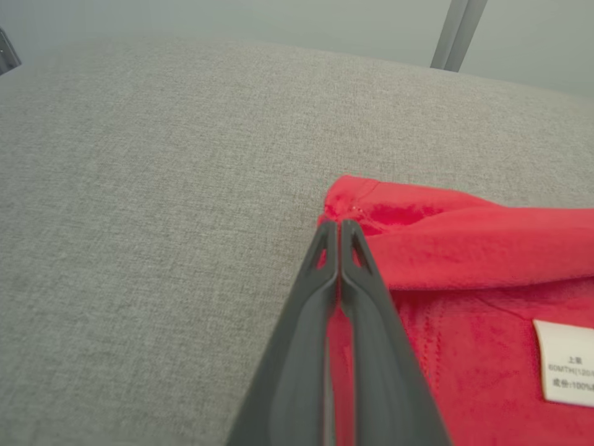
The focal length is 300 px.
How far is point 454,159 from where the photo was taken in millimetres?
196

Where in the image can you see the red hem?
[490,248]

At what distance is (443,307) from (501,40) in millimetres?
686

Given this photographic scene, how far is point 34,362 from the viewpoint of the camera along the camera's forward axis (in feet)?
0.400

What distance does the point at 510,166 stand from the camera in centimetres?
19.3

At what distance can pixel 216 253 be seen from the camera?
150 millimetres

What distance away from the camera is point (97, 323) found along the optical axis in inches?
5.13

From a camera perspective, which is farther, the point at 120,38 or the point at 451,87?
the point at 120,38

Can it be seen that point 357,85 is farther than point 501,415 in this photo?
Yes

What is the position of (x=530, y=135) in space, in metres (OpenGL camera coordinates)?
(0.191, 0.071, -0.220)

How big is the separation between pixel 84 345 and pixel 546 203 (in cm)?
25.3

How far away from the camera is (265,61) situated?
29.1cm

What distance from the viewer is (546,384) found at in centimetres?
10.6

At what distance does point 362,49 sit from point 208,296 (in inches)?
24.97

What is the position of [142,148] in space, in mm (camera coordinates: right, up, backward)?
(-96, 47, -197)

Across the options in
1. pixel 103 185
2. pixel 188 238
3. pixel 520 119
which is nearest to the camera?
pixel 188 238

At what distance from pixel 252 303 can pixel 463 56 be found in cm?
70.3

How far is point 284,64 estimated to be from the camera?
0.950ft
